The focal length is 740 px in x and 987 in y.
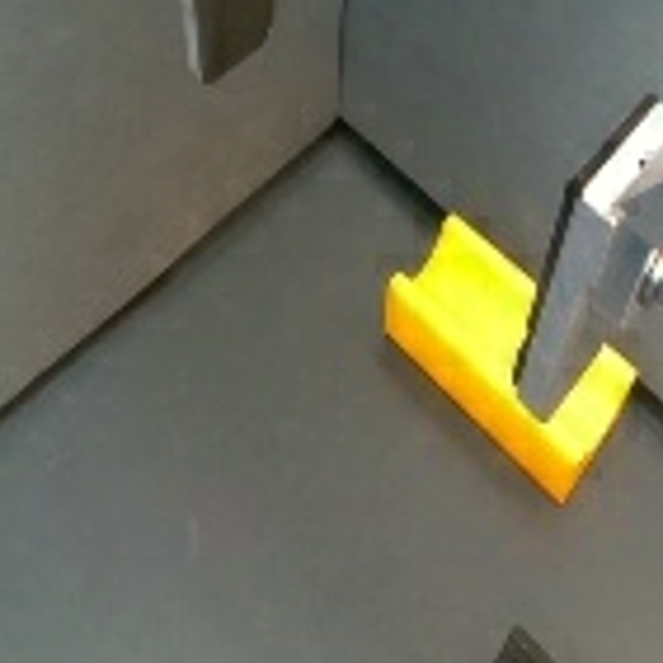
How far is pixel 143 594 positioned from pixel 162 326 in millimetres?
101

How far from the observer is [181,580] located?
11.60 inches

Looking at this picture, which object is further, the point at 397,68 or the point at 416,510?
the point at 397,68

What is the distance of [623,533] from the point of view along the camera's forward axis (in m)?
0.307

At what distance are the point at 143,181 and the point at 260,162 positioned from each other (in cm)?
6.4

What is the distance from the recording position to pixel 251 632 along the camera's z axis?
28.5 centimetres

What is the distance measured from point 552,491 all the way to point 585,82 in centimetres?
14.4

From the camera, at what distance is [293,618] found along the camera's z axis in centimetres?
28.8

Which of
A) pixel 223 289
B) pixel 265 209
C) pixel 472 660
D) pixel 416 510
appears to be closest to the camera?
pixel 472 660

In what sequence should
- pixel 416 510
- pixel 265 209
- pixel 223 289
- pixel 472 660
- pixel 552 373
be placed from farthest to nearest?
pixel 265 209 → pixel 223 289 → pixel 416 510 → pixel 472 660 → pixel 552 373

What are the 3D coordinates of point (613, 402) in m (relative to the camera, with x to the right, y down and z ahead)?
(0.120, 0.023, 0.313)

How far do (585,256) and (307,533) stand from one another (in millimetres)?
206

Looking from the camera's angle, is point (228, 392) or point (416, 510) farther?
point (228, 392)

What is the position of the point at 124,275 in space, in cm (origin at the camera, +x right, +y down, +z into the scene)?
(-9.8, -2.0, 34.7)

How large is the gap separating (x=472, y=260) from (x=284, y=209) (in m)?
0.104

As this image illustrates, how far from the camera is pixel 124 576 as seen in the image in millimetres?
295

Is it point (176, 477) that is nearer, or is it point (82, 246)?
point (176, 477)

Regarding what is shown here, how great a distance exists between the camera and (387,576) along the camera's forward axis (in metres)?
0.297

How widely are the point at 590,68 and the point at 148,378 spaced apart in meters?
0.232

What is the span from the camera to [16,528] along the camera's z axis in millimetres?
303

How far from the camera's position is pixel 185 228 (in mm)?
363

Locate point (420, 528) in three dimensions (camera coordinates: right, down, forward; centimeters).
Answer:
(3.7, 6.2, 30.7)

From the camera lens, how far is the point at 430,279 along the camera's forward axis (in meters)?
0.349
